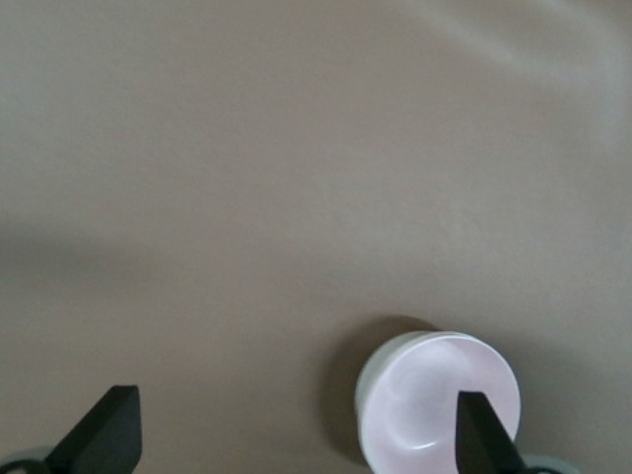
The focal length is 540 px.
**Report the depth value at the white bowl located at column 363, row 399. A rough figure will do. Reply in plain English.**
From where the picture was taken, the white bowl located at column 363, row 399 is about 15 in away.

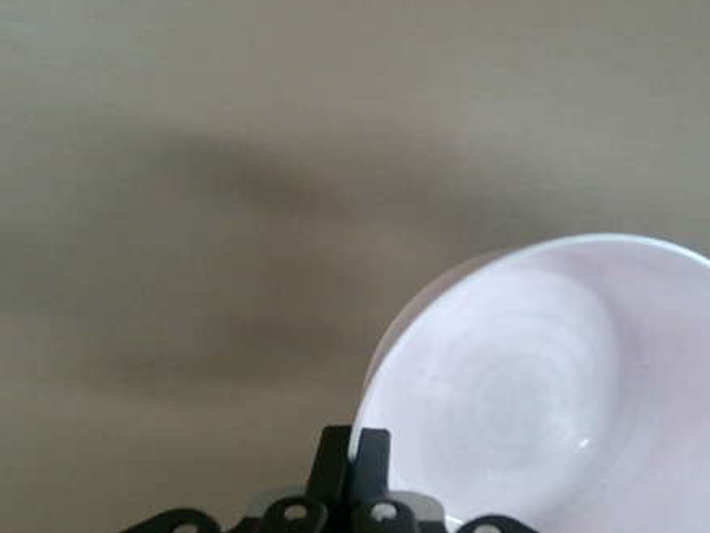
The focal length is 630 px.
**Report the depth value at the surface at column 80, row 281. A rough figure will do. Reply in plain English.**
From where the picture was taken, the surface at column 80, row 281 is about 11 in away.

